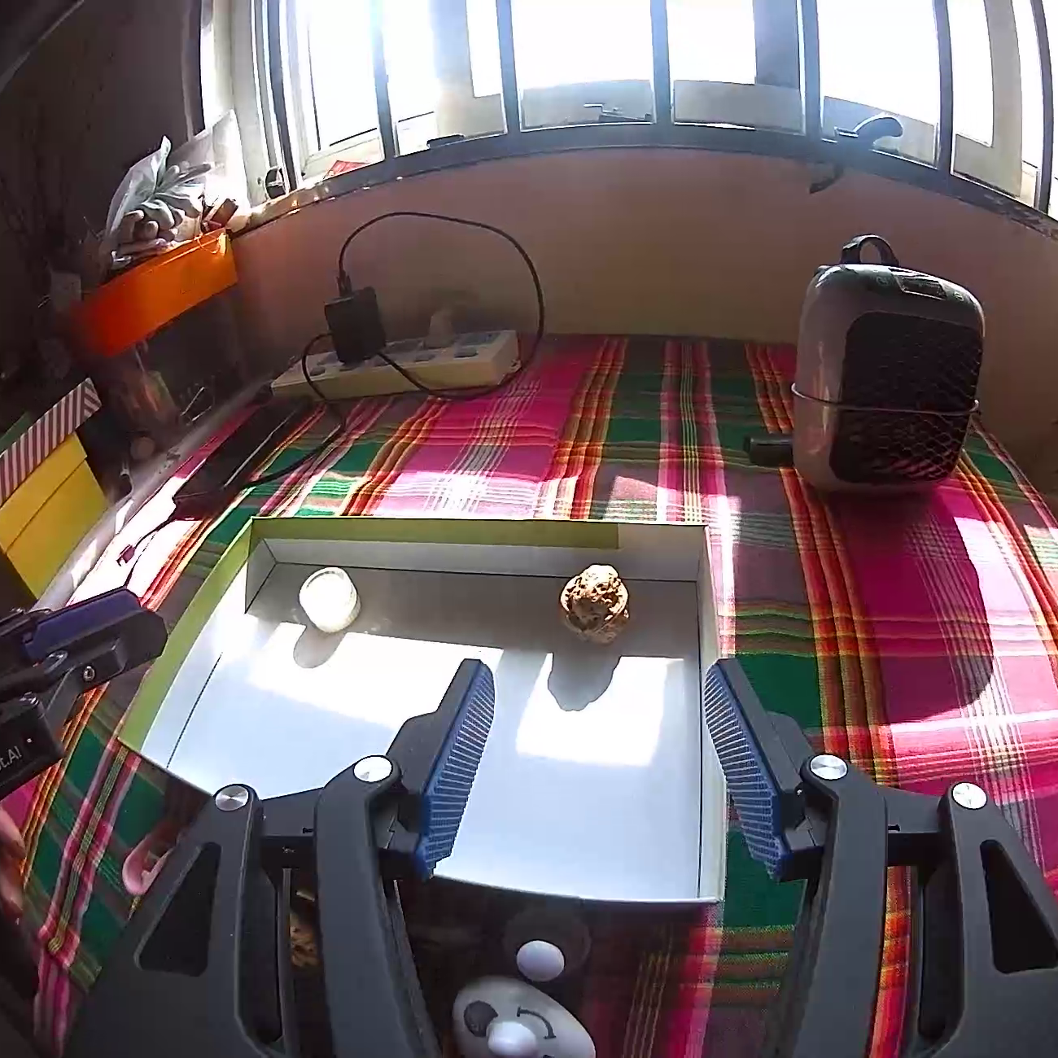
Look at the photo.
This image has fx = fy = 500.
(1) Which has the narrower real-world width, the small heater at pixel (889, 343) or the walnut at pixel (596, 601)?
Solution: The walnut
(2) Pretend the robot grabs the walnut at pixel (596, 601) and brings it to the small heater at pixel (889, 343). Does the gripper carry it left or right in the frame?
Solution: Right
(3) Okay, so there's the power strip at pixel (483, 358). Is the walnut at pixel (596, 601) farther from the camera than that, or closer?
Solution: Closer
(4) To get the power strip at pixel (483, 358) over to the box at pixel (600, 784), would it have to move closer to the camera or farther from the camera?
Solution: Closer
